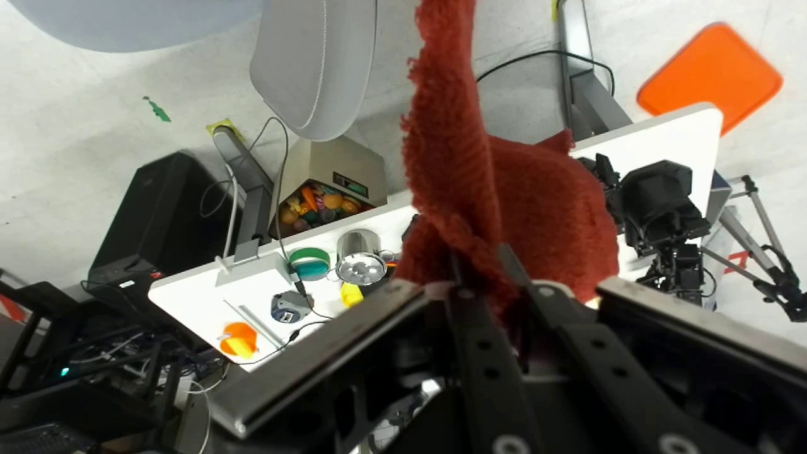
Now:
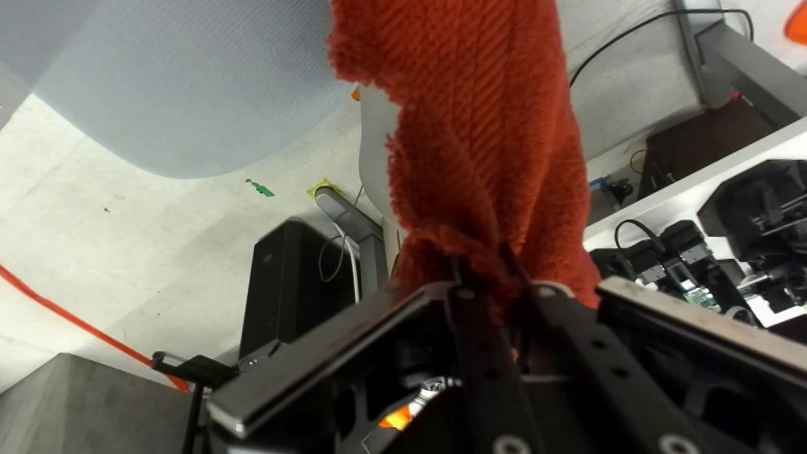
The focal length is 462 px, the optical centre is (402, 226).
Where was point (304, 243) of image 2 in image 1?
[190, 179]
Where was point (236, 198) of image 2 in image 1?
[129, 113]
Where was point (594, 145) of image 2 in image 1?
hidden
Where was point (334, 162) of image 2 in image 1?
[239, 103]
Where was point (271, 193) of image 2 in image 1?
[168, 118]
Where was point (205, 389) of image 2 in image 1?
[43, 322]
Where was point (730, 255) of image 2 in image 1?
hidden
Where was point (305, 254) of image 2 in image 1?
[188, 188]
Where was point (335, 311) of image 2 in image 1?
[206, 247]
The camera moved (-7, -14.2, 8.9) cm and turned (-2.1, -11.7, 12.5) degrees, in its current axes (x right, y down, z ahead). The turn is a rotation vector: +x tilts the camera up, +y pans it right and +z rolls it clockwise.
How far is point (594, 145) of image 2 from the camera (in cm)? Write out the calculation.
In image 1: hidden, so can't triangulate
Depth by eye ≈ 136.6 cm
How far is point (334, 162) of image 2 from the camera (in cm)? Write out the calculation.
In image 1: (239, 103)
Lens distortion: small
Without the rotation = (239, 103) rotated by (2.1, 11.7, -12.5) degrees = (315, 119)
Shift in y = 119 - 162 = -43 px
Pixels from centre = 119 - 226 = -107 px
Depth = (focal length · move down - pixels from centre · move ahead) / shift = (462 · (-14.2) - (-107) · 8.9) / (-43) = (-6560.4 - (-952.3)) / (-43) = -5608.1 / (-43) = 130.4 cm
